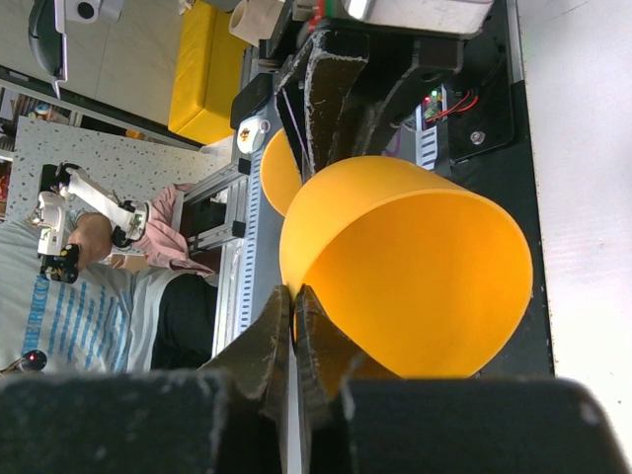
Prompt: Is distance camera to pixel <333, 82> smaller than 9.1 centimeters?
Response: no

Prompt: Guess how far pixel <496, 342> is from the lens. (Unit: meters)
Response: 0.157 meters

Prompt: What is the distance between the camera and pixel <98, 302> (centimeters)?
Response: 101.2 centimeters

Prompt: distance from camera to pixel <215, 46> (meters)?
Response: 2.327 meters

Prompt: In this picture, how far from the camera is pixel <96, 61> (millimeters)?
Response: 2296 millimeters

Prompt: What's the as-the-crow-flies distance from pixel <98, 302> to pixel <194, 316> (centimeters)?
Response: 24.0 centimeters

